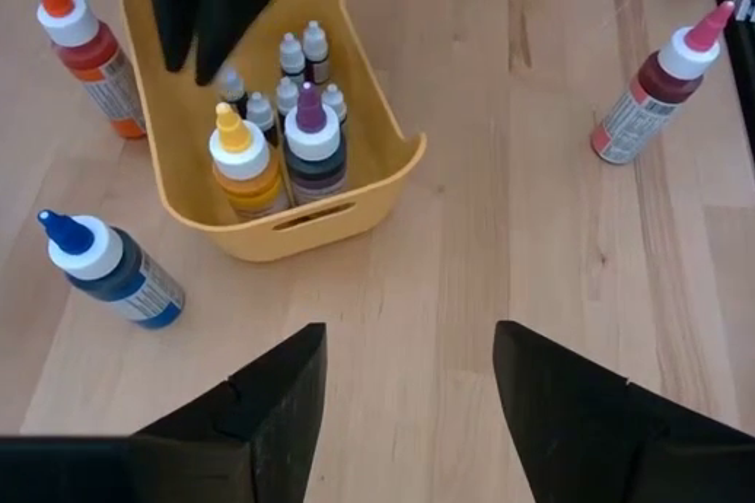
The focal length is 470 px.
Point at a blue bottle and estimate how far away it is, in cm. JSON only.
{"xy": [112, 271], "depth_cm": 22.2}
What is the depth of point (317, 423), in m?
0.092
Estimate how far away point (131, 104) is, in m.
0.317
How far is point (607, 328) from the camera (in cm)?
30.1
